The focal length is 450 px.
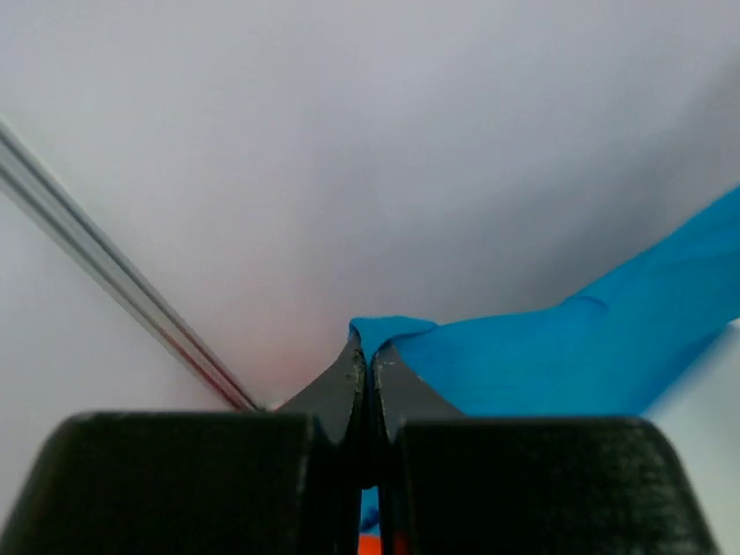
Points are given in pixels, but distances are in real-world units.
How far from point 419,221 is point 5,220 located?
430mm

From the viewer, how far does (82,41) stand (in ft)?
1.24

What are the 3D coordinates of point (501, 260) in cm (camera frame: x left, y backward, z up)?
(-18.1, -64.1, 2.9)

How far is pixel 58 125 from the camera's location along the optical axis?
0.42m

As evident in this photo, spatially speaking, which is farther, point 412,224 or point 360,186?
point 412,224

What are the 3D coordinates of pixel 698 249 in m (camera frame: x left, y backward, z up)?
(-0.169, -0.233, 0.017)

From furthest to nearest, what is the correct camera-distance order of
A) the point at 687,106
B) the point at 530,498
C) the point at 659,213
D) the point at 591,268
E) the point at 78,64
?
1. the point at 591,268
2. the point at 659,213
3. the point at 687,106
4. the point at 78,64
5. the point at 530,498

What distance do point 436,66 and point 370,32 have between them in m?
0.07

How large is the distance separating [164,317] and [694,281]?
0.57m

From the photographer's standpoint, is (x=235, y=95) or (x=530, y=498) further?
(x=235, y=95)

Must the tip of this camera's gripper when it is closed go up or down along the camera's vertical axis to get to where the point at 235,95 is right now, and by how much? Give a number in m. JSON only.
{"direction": "up", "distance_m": 0.196}

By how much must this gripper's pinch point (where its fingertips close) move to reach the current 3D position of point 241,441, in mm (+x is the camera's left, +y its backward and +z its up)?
(8, 116, 6)

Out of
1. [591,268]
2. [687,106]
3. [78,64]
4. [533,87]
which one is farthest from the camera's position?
[591,268]

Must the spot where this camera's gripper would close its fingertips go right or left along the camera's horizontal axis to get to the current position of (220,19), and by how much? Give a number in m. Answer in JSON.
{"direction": "left", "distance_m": 0.131}

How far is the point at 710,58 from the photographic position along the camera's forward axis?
48.5cm

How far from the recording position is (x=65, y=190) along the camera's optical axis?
0.46 meters

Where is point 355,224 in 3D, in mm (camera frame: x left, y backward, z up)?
(23, -562, 70)

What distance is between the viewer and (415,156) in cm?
51.0

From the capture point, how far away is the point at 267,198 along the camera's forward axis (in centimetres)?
51.7

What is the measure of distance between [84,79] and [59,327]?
0.771 feet

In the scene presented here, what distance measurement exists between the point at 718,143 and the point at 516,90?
29.7 centimetres

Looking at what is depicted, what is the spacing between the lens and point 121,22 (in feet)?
1.23

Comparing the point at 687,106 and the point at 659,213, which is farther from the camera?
the point at 659,213

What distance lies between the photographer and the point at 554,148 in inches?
20.92

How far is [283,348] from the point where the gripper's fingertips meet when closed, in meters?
0.58

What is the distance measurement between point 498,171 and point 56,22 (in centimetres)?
45.3

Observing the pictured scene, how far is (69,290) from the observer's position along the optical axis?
0.47 meters
